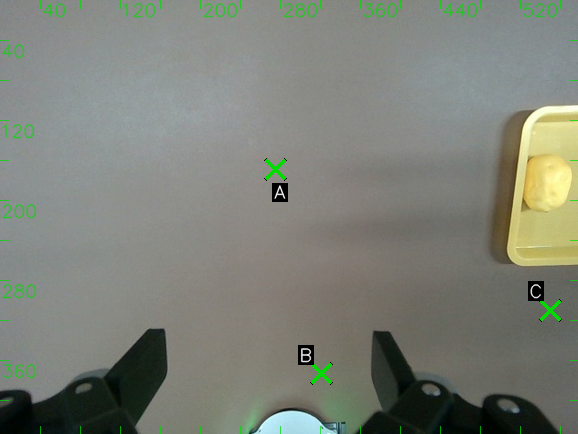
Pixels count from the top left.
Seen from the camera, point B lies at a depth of 26.3 inches.
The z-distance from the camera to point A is 22.7 inches.
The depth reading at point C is 25.0 inches.
